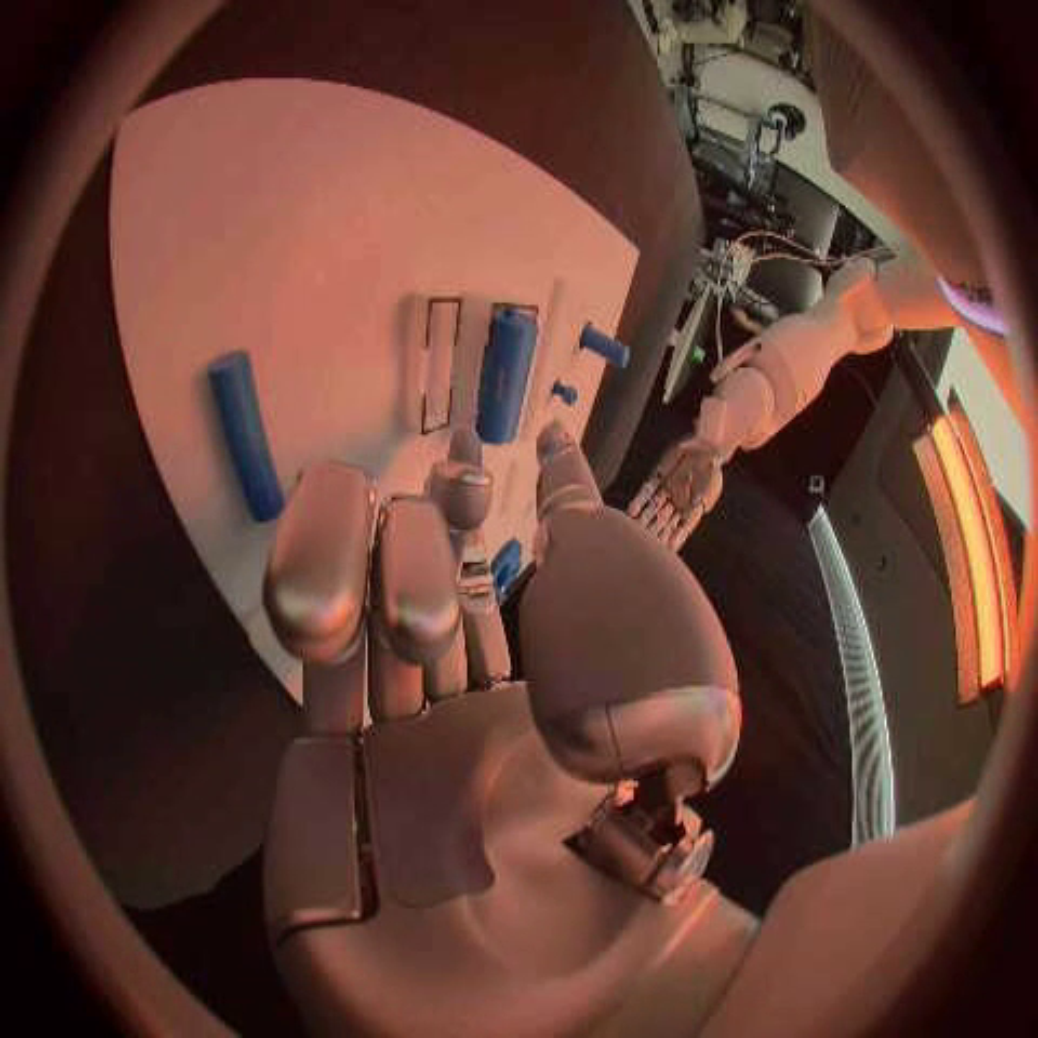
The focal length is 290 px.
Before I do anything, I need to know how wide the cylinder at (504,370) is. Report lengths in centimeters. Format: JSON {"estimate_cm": 2.5}
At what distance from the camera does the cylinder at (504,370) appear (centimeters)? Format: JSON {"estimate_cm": 14.9}
